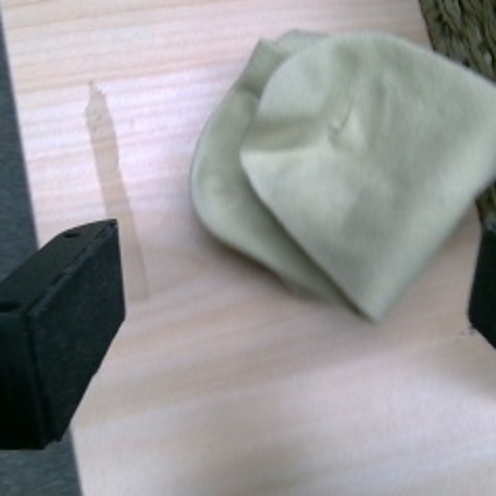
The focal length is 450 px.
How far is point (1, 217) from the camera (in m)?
0.79
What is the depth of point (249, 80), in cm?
16.8
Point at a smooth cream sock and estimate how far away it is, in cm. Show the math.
Location: (382, 140)
Edges: (268, 83), (456, 222)
Apparent span = √((456 - 268)² + (222 - 83)²) = 234 px
Physical span ≈ 7.4 cm
Distance from the camera = focal length × physical span / apparent span = 450 × 7.4 / 234 = 14.2 cm
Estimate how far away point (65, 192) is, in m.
0.18
